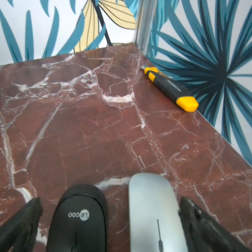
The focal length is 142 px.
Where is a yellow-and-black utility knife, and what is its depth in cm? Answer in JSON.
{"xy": [170, 87], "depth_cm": 27.8}
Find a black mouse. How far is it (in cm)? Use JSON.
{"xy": [79, 218], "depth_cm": 14.2}
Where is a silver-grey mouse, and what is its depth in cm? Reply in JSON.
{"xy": [153, 213], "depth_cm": 15.2}
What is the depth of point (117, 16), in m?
0.396
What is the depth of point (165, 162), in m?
0.212
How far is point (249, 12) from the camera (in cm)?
20.9
